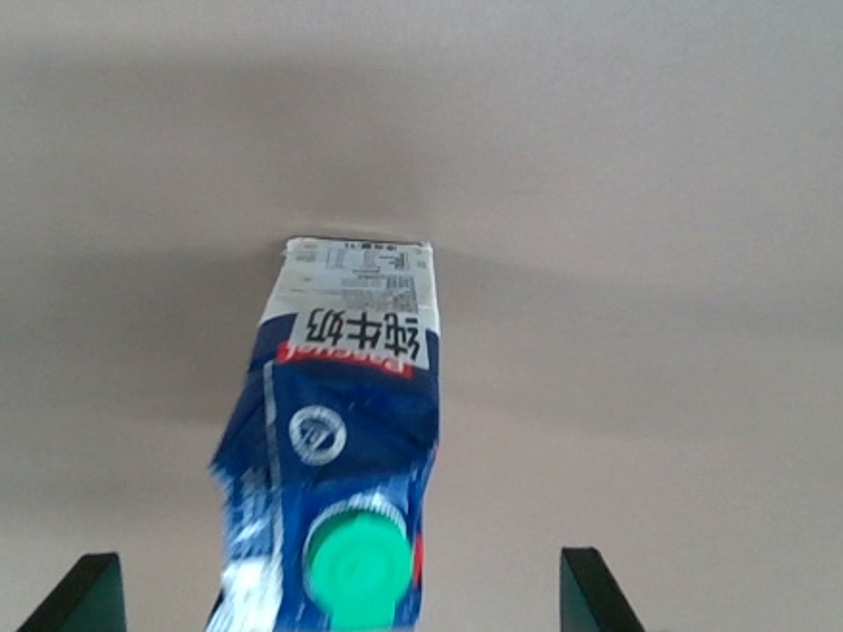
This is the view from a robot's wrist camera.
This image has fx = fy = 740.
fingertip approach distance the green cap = 4.7 centimeters.
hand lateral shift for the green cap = Right 0.2 centimeters.
